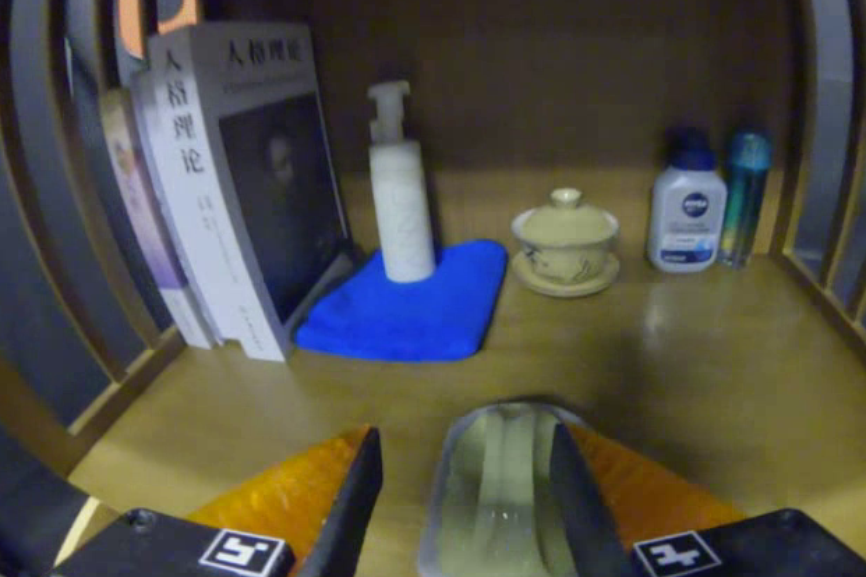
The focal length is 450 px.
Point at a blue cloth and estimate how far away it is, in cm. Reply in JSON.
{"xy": [381, 321], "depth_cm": 30.6}
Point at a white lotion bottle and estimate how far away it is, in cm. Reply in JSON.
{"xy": [399, 181], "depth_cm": 34.7}
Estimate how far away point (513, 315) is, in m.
0.324
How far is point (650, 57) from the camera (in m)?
0.307
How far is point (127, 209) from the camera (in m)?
0.248
